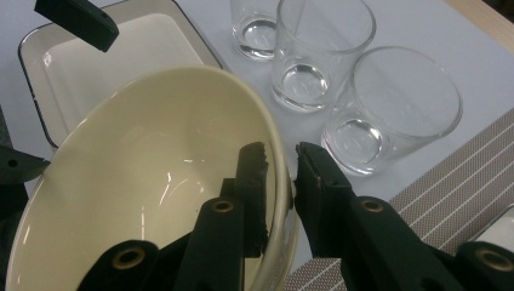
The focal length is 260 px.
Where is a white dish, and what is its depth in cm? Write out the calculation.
Position in the image: (75, 74)
Endpoints: (33, 94), (186, 19)
Apparent size = √((186 - 33)² + (94 - 19)²) = 170 px
True size ≈ 15.4 cm
Depth = focal length · true size / apparent size = 260 · 15.4 / 170 = 23.6 cm
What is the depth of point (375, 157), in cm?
23.3
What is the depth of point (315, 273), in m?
0.196
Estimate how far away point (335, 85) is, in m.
0.214
